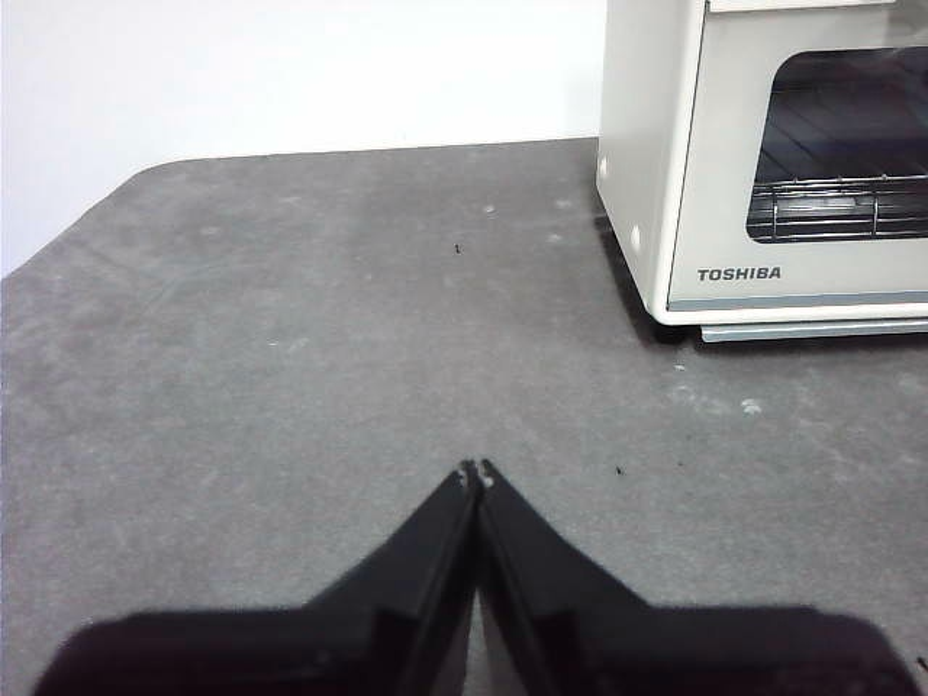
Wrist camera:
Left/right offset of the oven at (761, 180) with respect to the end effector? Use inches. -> 5.3 in right.
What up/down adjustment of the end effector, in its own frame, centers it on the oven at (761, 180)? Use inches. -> 1.4 in up.
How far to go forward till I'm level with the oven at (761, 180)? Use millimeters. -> 217 mm.
